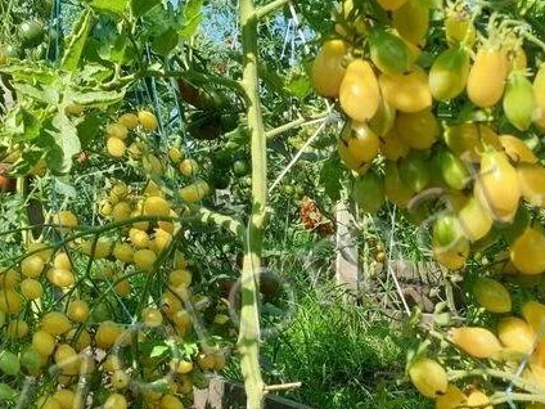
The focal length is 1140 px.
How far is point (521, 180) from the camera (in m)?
0.693
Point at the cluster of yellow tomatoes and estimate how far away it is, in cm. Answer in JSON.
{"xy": [98, 302], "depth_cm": 106.8}
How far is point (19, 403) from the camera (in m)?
1.044
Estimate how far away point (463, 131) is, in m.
0.697
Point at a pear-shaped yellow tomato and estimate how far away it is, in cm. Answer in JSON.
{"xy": [498, 185], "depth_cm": 67.4}
